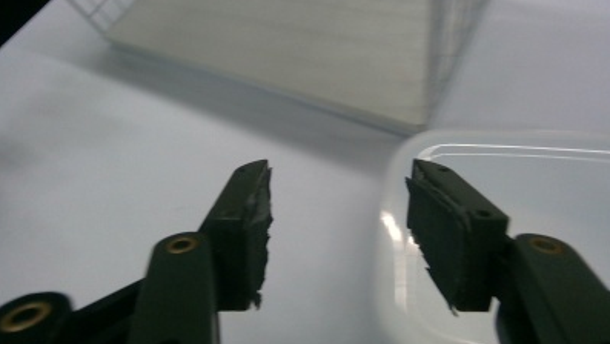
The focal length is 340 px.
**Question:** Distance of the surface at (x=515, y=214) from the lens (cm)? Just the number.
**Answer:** 20.4

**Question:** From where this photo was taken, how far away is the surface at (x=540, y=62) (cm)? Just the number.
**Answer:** 24.4

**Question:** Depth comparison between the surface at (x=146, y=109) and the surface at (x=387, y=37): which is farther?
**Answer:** surface at (x=146, y=109)

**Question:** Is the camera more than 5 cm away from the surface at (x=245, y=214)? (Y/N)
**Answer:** Y

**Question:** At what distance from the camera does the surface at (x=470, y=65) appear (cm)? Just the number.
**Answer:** 25.9

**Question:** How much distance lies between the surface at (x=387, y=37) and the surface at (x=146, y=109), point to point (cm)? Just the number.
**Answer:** 24.4

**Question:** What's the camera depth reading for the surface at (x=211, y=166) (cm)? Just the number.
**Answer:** 28.6

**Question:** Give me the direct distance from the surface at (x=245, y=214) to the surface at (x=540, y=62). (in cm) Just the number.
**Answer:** 27.1

